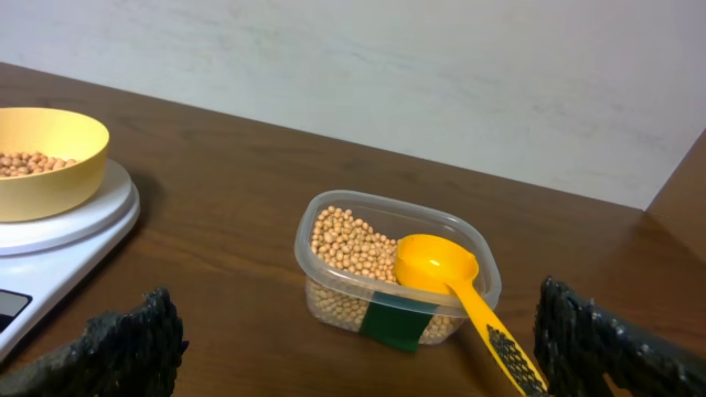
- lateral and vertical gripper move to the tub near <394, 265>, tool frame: right 0.036 meters, then down 0.106 meters
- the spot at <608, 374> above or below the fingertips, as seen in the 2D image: below
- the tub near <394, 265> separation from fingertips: 0.209 meters
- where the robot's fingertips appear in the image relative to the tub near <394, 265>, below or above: below
